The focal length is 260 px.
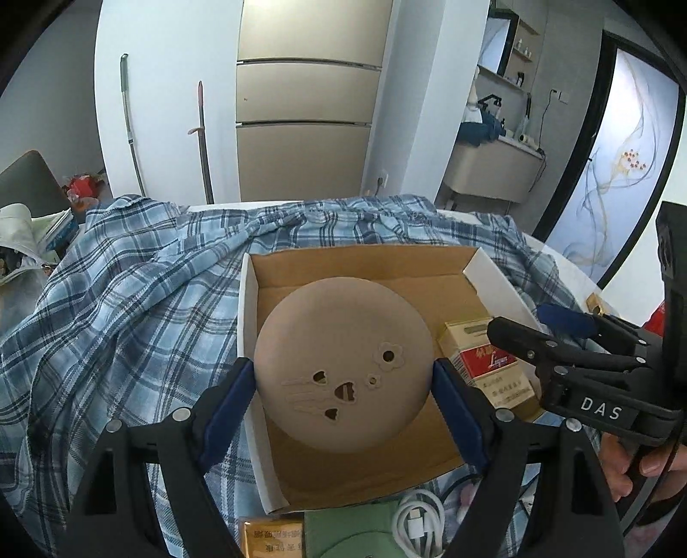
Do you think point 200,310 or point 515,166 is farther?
point 515,166

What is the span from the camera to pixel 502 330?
0.453ft

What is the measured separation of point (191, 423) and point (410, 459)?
0.459ft

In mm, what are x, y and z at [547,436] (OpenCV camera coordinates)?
(65, 47, 56)

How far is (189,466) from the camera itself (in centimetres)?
4.8

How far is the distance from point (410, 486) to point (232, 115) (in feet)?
5.072

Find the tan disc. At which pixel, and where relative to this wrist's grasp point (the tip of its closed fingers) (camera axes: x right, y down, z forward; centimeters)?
(343, 365), offset (0.0, -0.5, -2.9)

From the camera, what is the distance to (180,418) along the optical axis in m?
0.065

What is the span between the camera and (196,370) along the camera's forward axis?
0.544 feet

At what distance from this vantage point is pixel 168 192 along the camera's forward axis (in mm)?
1271

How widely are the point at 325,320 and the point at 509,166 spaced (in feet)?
5.533

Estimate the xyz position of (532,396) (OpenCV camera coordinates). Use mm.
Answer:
(154, 87, 161)

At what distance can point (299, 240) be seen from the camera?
0.286 metres

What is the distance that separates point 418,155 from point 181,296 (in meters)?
1.237

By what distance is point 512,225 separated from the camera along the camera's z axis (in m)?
0.371

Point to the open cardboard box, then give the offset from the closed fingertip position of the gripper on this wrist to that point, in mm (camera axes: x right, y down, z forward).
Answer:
(274, 275), offset (-59, -47, 90)

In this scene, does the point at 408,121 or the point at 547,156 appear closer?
the point at 408,121

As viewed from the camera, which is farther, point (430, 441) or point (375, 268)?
point (375, 268)

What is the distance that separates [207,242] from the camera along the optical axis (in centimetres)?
25.4
